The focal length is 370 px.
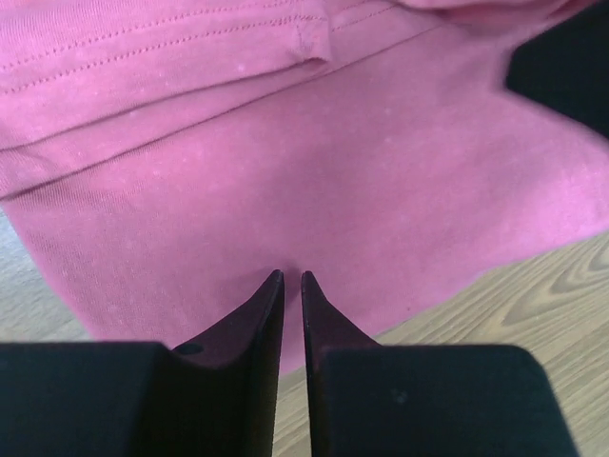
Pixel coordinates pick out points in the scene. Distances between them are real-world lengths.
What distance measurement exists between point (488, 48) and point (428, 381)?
0.177 meters

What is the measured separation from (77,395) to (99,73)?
0.116 metres

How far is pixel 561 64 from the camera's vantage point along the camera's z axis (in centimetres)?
9.6

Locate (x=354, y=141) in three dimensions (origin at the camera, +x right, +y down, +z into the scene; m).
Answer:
(0.020, -0.039, 0.157)

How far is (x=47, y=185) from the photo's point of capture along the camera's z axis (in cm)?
12.6

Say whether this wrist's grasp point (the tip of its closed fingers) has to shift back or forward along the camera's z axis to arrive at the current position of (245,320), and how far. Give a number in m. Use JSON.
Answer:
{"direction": "back", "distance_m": 0.054}

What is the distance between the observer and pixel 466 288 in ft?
0.657

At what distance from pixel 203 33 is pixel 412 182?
0.102m

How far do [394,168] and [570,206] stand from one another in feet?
0.335

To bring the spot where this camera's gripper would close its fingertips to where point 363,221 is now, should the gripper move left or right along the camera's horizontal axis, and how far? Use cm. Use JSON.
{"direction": "right", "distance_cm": 3.1}

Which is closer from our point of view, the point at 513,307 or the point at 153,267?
the point at 153,267

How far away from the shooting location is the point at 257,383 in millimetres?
85

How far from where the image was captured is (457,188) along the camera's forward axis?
0.172 meters

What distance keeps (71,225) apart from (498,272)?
8.02 inches

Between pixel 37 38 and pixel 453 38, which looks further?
pixel 453 38

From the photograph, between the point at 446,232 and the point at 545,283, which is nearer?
the point at 446,232

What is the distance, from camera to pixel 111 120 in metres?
0.126

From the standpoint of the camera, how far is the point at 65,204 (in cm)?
12.9

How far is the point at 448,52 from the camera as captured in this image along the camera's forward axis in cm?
16.0

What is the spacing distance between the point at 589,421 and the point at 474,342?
12.0cm

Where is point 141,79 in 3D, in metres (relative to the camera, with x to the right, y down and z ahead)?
(-0.054, -0.050, 0.120)

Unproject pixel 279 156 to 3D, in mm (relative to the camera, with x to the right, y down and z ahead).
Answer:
(-11, -31, 150)

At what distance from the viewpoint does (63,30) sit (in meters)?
0.111

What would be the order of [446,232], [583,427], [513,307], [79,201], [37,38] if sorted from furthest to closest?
[583,427], [513,307], [446,232], [79,201], [37,38]

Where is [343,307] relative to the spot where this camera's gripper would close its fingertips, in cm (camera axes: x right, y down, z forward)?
(2.3, 1.5, 1.9)

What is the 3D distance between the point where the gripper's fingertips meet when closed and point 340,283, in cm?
2.7

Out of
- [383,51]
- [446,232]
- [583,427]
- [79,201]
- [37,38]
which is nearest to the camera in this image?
[37,38]
